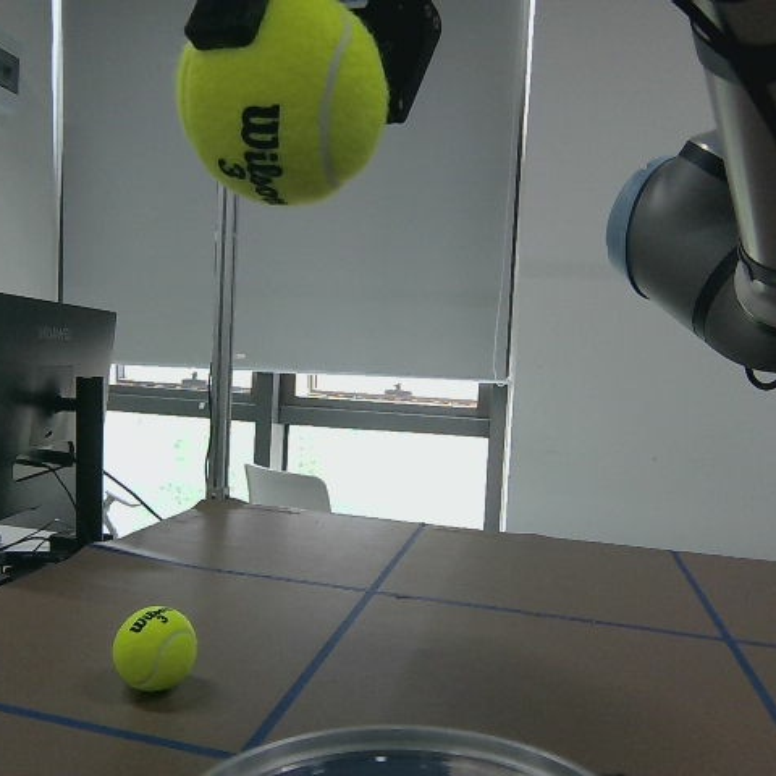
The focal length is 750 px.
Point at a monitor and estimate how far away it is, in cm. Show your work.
Location: (10, 453)
Edge pixels: (7, 521), (23, 298)
Size in the image = sqrt((23 - 7)**2 + (521 - 298)**2) = 224 px
Physical size ~ 31.7 cm
Depth = focal length * physical size / size in the image = 750 * 31.7 / 224 = 106.1 cm
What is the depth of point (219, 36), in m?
0.21
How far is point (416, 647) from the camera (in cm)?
74.9
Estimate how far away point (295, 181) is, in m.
0.23
